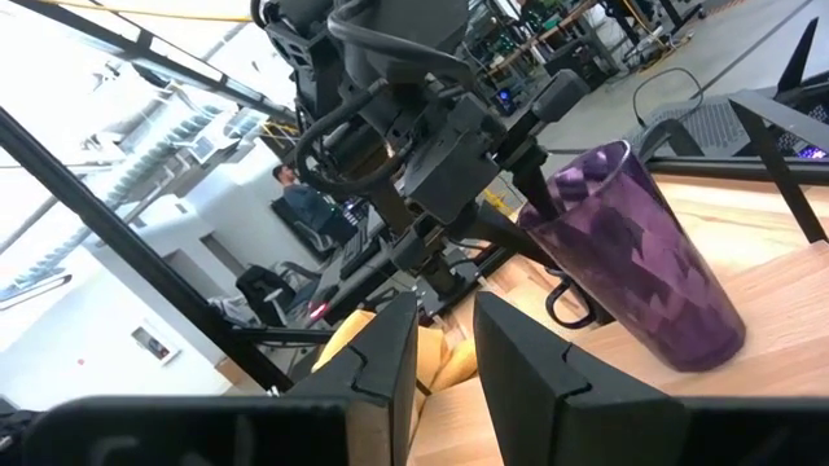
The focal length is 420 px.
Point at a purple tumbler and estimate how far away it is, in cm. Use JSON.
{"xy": [648, 259], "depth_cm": 27.0}
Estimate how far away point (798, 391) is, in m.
0.253
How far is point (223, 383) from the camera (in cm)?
504.5
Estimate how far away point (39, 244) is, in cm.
420.7
